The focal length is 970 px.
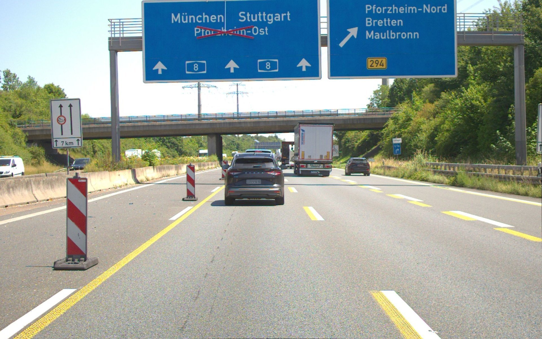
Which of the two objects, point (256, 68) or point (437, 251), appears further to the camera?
point (256, 68)

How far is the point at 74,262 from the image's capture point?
12.8 meters

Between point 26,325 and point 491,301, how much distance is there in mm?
4882

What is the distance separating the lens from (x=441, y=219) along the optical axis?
2389 centimetres

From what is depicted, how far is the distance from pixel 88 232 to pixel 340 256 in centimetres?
401

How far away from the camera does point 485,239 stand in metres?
18.3

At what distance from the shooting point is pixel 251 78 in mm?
50430

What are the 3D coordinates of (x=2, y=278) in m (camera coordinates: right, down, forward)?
(-3.29, 1.38, 11.95)

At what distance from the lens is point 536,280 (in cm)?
1214

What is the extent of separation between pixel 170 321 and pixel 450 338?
8.32ft

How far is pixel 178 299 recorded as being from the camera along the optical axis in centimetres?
1033

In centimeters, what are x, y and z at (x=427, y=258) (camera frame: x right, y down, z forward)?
(240, 139, 1469)

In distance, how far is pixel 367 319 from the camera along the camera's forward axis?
9.06 metres

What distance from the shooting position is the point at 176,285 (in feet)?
37.0

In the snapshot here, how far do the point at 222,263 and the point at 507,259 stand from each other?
14.4 feet

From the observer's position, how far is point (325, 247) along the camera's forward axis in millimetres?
16279

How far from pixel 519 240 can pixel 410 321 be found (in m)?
9.76

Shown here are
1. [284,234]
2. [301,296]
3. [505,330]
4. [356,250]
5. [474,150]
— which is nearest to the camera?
[505,330]

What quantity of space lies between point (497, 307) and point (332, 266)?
391 centimetres

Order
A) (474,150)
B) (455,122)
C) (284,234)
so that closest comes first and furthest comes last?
(284,234)
(474,150)
(455,122)

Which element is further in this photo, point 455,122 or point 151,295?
point 455,122

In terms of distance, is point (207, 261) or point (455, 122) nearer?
point (207, 261)

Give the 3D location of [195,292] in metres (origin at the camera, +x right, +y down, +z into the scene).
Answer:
(-0.82, 1.40, 10.76)
